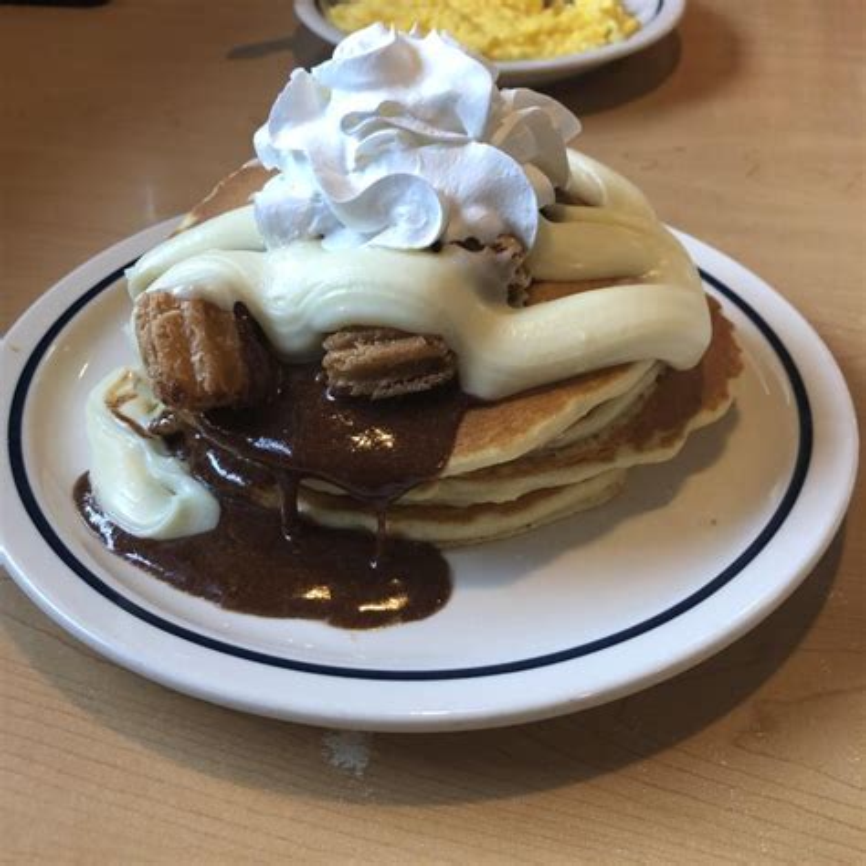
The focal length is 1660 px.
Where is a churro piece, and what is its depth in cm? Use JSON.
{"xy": [201, 353], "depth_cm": 34.0}
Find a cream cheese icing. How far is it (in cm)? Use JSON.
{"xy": [468, 287], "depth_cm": 34.5}
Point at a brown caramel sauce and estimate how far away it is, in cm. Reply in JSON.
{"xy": [295, 543], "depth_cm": 35.6}
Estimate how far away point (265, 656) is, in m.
0.323
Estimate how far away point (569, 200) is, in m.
0.384
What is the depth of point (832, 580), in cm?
36.7
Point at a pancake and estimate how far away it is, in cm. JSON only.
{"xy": [525, 432], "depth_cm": 34.0}
